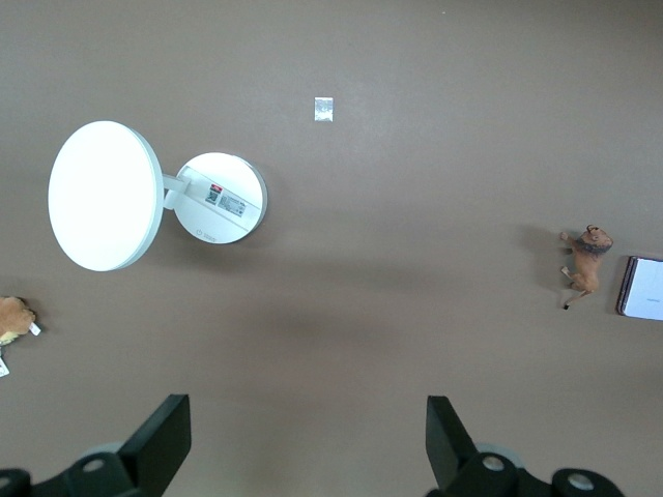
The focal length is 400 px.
Guess how far the lion located at [587, 264] is from the lens. In inches, please. Number only.

21.1

What depth would a depth sensor at the camera report for the phone located at [642, 287] in inches? Number only.

22.3

Tell me how far into the scene pixel [535, 178] sits, measured from the camera. In inches, please. Number only.

21.5

distance from camera to pixel [299, 68] in inches? Number only.

20.4

